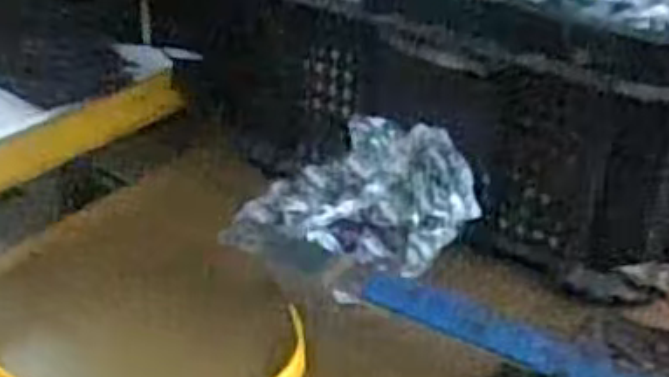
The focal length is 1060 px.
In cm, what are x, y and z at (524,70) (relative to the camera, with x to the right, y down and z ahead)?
(12.5, -7.8, 74.9)

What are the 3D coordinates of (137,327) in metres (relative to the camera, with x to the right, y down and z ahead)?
(-0.144, 0.101, 0.757)

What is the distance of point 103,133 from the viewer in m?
0.852

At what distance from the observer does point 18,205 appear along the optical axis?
2.754ft

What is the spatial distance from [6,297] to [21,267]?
3.9 centimetres

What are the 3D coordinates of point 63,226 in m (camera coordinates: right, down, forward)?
(-0.218, 0.030, 0.834)

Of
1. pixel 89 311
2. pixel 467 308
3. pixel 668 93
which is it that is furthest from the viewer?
pixel 89 311

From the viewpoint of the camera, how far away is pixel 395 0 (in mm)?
774

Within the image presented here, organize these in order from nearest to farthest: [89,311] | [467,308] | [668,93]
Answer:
[467,308]
[668,93]
[89,311]

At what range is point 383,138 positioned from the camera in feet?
2.640

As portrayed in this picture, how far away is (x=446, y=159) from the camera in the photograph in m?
0.767

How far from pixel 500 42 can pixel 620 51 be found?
8.4 centimetres

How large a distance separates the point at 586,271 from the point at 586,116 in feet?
0.354

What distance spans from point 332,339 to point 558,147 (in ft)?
0.685

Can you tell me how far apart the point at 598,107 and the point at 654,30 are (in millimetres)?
61

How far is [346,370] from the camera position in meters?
0.650

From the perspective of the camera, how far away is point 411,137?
785 millimetres

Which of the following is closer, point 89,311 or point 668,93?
point 668,93

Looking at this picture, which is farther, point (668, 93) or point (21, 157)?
point (21, 157)

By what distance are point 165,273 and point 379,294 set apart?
235mm

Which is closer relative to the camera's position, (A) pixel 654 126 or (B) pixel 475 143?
(A) pixel 654 126

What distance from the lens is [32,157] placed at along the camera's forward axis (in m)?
0.808

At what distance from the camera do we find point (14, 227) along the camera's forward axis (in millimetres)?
819
